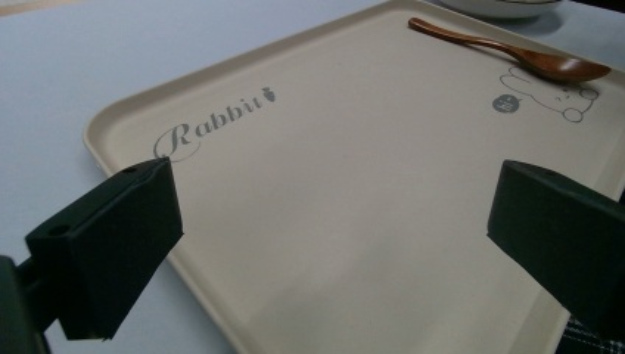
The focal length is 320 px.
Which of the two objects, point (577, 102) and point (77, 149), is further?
point (577, 102)

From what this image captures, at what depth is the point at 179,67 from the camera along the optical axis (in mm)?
275

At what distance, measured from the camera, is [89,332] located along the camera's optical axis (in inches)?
2.38

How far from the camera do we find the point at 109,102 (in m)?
0.235

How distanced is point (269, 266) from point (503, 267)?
0.118 meters

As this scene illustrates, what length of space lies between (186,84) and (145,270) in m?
0.199

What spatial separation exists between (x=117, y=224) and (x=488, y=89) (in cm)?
29.6

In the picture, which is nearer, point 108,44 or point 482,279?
point 482,279

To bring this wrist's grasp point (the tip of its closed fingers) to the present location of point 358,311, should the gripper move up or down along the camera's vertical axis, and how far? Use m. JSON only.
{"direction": "down", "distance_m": 0.058}

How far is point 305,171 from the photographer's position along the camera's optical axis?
7.78 inches

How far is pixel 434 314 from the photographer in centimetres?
14.3

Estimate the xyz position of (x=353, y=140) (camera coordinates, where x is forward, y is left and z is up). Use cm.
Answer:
(21.9, -2.8, 2.5)

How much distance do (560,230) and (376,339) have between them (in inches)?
3.53

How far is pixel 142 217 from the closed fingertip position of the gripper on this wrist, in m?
0.063

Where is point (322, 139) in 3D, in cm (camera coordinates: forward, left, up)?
(21.9, -0.6, 2.6)

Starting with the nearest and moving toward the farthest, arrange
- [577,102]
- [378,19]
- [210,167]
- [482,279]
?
1. [482,279]
2. [210,167]
3. [577,102]
4. [378,19]

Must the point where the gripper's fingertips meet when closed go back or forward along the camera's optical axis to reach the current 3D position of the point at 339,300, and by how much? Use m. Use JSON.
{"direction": "forward", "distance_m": 0.034}

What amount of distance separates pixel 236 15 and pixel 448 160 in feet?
0.927

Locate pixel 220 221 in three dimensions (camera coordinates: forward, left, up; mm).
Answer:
(170, 49, -24)

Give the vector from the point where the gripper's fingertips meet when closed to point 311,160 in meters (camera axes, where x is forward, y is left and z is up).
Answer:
(0.094, 0.010, 0.013)

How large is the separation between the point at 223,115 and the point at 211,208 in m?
0.082

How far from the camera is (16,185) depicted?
7.02 inches

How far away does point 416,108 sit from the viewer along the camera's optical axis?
0.816 feet

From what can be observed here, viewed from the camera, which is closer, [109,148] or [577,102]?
[109,148]

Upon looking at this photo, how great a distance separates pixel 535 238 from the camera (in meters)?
0.078

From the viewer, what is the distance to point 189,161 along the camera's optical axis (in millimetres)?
199

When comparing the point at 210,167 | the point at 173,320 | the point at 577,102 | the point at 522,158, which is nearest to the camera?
the point at 173,320
